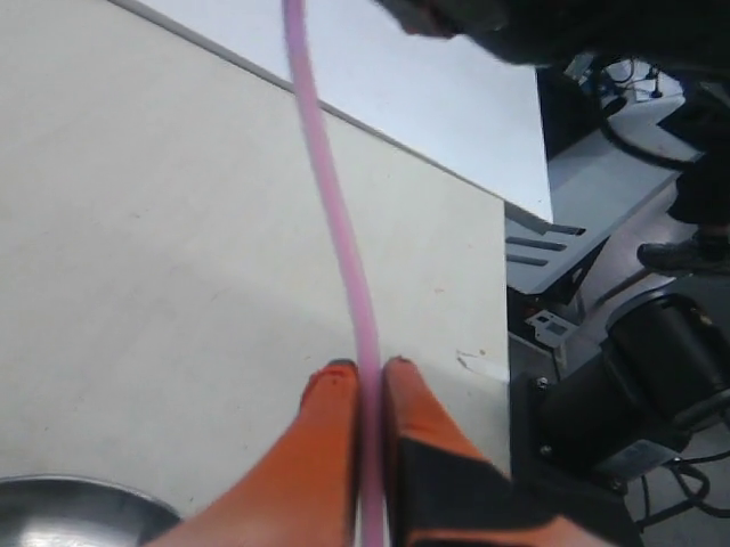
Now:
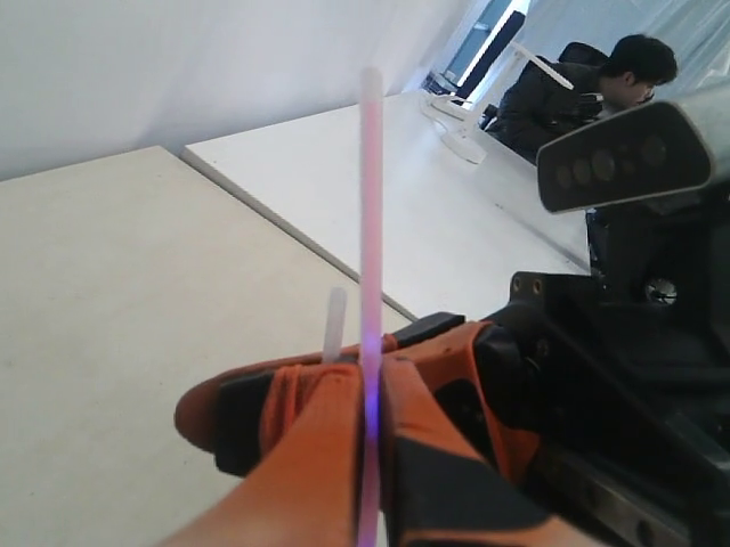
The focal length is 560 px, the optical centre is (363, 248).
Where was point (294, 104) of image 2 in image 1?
out of view
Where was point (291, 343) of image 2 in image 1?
[222, 162]
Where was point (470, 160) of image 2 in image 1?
out of view
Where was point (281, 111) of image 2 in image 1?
out of view
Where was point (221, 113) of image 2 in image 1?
out of view
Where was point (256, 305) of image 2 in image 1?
[175, 129]
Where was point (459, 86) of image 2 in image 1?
out of view
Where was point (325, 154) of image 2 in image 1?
out of view
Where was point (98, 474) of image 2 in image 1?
[41, 312]
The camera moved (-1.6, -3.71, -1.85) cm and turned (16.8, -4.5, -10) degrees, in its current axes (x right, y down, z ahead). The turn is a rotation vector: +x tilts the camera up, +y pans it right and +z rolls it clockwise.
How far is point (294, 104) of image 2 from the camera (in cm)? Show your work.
Same point in image 1: out of view, so can't triangulate
Depth by eye ≈ 95.0 cm
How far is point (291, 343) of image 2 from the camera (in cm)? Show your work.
Same point in image 1: (222, 162)
Lens distortion: small
Without the rotation = (222, 162) rotated by (-16.8, 4.5, 10) degrees = (271, 308)
Parallax in y = 308 − 343 = -35 px
Pixels from centre = 308 − 248 = 60 px
Depth = (focal length × move down − pixels from centre × move ahead) / parallax = (560 × (-3.71) − 60 × (-1.85)) / (-35) = (-2077.6 − (-111)) / (-35) = -1966.6 / (-35) = 56.2 cm
